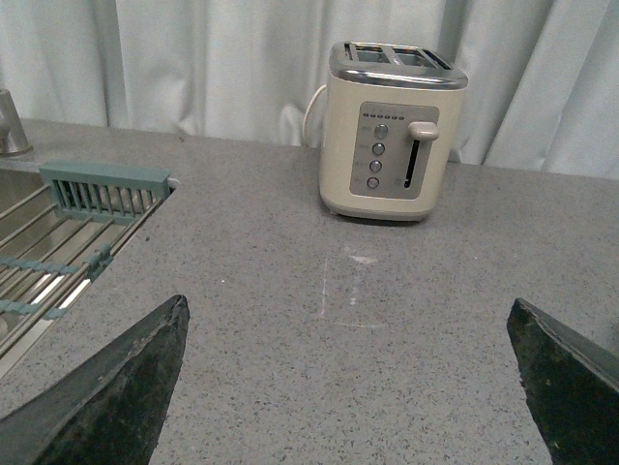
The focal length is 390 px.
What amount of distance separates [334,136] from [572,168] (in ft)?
1.61

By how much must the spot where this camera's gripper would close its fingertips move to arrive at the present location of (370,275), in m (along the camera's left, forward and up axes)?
(-0.055, 0.308, -0.021)

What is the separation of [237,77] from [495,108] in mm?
441

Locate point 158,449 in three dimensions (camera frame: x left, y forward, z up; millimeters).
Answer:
(98, 248, -137)

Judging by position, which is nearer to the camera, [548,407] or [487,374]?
[548,407]

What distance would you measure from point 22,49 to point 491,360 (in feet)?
2.85

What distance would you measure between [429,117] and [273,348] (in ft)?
0.93

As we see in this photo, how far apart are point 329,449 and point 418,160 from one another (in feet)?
1.02

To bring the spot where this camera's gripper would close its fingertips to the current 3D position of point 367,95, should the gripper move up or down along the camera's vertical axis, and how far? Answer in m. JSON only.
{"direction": "up", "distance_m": 0.167}

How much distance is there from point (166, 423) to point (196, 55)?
594 mm

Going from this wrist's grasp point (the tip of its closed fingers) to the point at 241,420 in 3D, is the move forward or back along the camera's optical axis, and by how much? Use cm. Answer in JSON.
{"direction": "forward", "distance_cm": 16.5}

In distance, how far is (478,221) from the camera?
1.714 feet

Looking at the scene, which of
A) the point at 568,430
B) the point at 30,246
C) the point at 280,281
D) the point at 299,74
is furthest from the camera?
the point at 299,74

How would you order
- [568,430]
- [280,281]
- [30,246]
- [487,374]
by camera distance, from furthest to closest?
[30,246], [280,281], [487,374], [568,430]

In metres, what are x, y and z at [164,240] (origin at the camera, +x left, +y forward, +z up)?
(0.166, 0.444, -0.003)

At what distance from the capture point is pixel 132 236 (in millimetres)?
484

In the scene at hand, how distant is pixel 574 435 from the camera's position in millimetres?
77

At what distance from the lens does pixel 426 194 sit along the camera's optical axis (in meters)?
0.46

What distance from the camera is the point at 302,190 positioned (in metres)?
0.57

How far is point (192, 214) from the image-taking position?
1.632 feet

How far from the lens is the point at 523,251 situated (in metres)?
0.47

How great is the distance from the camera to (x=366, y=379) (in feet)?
0.99

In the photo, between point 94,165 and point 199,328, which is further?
point 94,165

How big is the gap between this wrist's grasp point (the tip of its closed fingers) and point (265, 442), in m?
0.20

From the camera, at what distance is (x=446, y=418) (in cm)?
27.8

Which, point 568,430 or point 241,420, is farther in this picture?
point 241,420

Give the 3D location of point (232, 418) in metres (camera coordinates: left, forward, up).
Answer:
(0.053, 0.268, -0.126)
